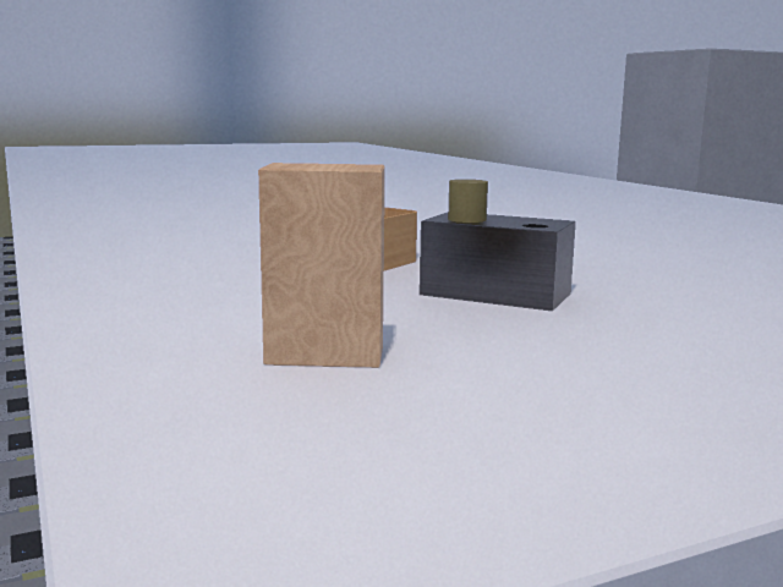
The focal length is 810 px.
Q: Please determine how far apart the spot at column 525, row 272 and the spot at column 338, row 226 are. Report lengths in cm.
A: 16.0
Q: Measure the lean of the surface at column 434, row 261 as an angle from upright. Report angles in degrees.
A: 0
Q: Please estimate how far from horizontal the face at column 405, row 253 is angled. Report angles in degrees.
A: 90
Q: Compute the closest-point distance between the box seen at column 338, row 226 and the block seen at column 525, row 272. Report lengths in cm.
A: 11.0
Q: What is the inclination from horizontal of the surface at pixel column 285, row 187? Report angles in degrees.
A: 90
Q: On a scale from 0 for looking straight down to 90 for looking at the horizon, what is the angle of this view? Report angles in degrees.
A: 76
